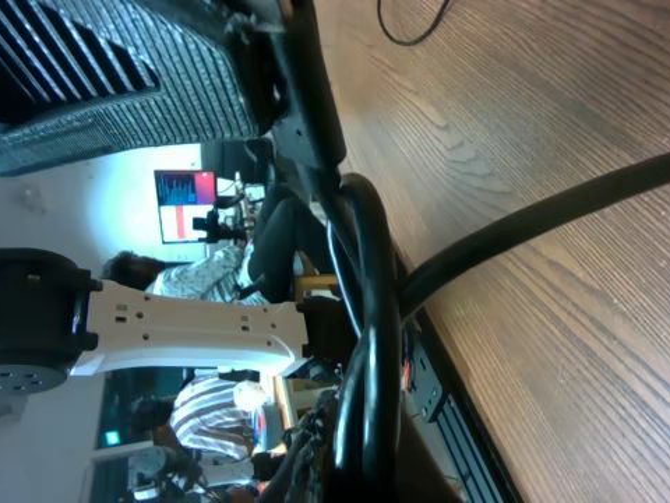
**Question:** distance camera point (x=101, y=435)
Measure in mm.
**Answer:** 3902

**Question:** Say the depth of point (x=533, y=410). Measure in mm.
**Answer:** 356

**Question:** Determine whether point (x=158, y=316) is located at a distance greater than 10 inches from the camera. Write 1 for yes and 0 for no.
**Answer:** 1

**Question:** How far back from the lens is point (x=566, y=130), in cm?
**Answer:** 31.2

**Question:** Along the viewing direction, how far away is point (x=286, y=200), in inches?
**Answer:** 72.6

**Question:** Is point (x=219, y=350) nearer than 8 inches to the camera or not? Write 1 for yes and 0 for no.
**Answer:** 0

